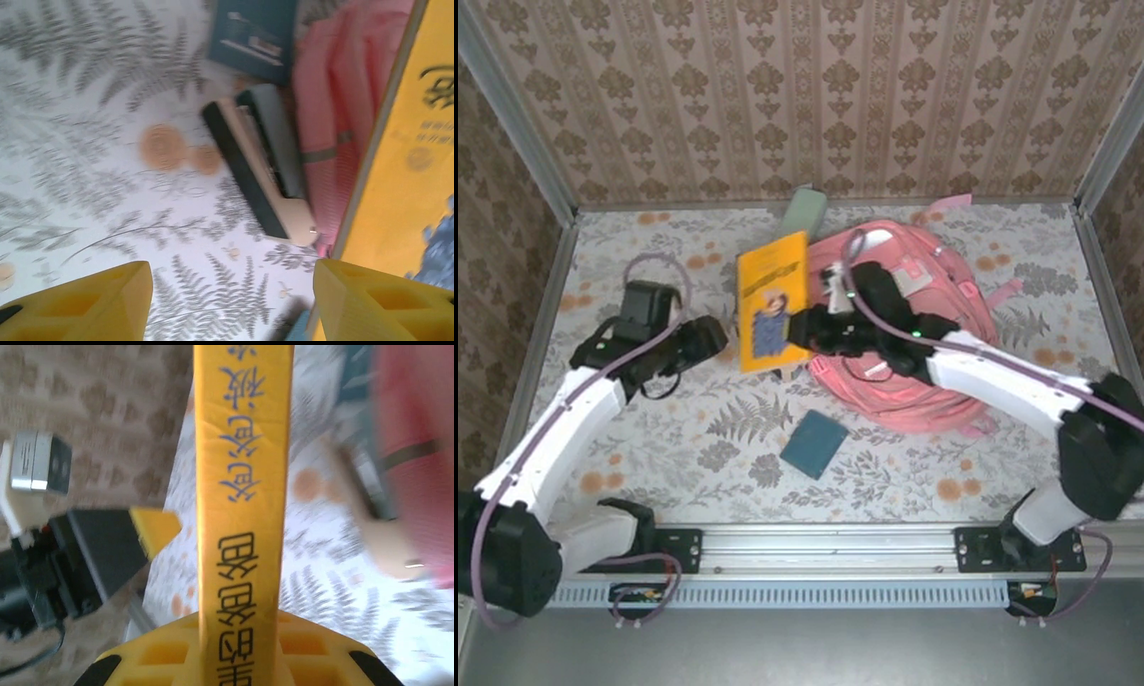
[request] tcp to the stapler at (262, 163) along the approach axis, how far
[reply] 14.3 centimetres.
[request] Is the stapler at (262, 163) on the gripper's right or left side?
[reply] Right.
